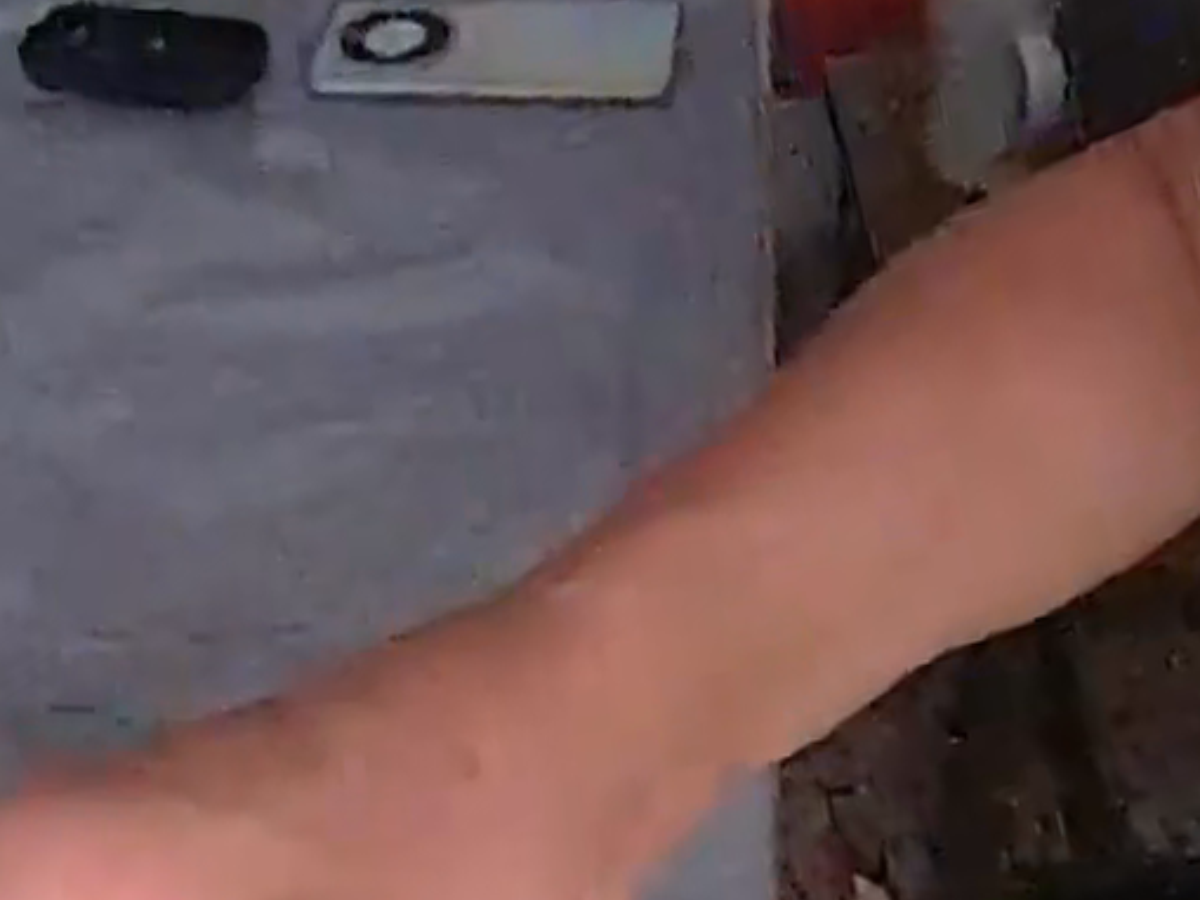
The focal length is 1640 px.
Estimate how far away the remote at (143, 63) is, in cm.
75.2
